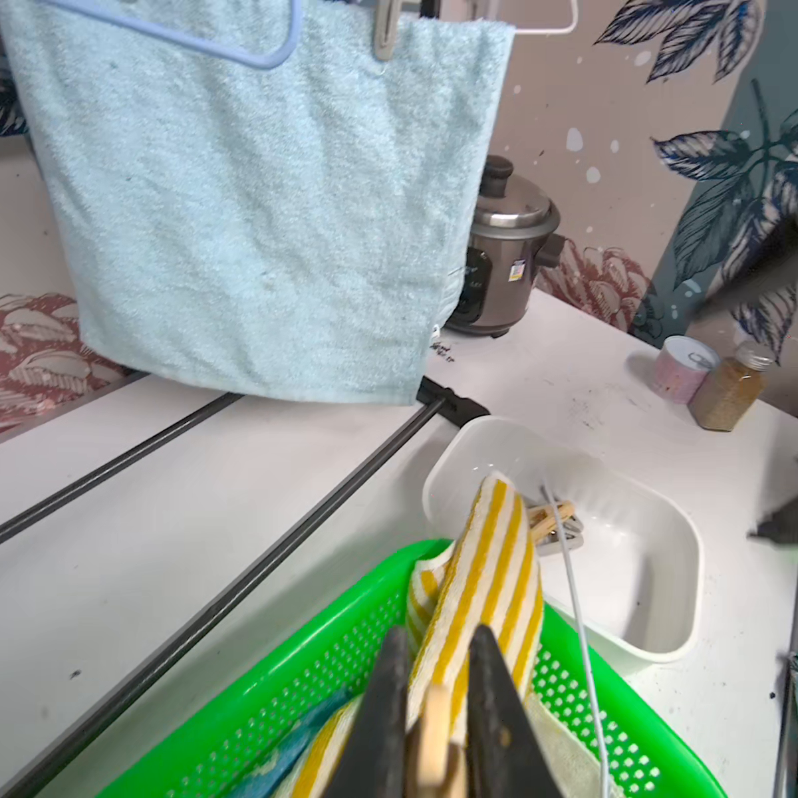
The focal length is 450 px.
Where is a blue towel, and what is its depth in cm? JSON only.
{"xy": [264, 203], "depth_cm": 34.3}
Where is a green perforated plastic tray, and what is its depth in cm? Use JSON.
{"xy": [229, 735], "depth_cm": 24.6}
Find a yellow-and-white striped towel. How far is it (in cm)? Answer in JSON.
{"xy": [477, 586], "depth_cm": 29.1}
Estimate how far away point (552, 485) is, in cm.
49.2
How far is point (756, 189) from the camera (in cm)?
61.5
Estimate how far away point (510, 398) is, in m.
0.61
